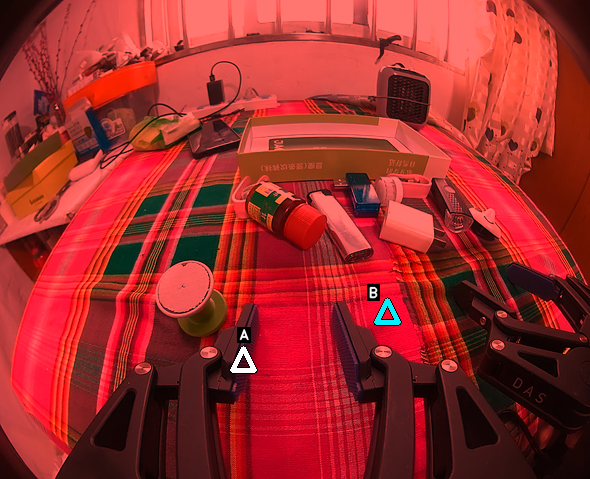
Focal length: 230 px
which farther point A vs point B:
Point B.
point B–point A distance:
3 inches.
